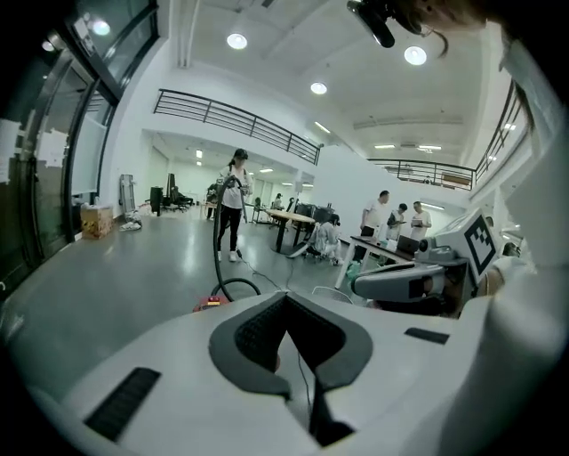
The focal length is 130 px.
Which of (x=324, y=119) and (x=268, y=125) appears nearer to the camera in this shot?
(x=268, y=125)

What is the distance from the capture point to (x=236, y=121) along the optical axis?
355.2cm

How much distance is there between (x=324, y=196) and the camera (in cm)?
520.4

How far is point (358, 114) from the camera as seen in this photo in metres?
4.939

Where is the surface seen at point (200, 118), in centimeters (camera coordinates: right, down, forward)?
(-251.4, -328.0, 298.9)

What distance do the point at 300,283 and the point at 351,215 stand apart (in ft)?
11.587

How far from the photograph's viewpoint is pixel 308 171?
5.513 metres

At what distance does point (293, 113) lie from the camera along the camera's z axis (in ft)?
14.912

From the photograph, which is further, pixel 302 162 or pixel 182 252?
pixel 302 162

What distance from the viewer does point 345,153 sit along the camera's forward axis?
4.514 m

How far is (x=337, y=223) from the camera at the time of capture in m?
2.532

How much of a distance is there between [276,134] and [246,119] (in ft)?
3.994

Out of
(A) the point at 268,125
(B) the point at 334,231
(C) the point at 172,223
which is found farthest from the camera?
(A) the point at 268,125

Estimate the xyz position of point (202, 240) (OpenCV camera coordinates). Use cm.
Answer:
(-160.3, 27.9, 239.3)

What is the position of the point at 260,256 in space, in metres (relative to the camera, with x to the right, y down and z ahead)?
(-0.424, 0.521, 2.327)

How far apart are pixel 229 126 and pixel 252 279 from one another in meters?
4.508

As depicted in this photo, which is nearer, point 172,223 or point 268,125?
point 172,223

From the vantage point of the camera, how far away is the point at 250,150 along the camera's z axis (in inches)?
156.62

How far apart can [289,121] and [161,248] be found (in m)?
5.814

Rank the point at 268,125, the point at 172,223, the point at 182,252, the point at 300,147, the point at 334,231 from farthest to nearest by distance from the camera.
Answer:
1. the point at 300,147
2. the point at 268,125
3. the point at 172,223
4. the point at 334,231
5. the point at 182,252

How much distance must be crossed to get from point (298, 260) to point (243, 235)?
1568 millimetres

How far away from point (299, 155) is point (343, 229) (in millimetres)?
3453

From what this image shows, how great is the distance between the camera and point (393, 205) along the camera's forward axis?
133.82 inches
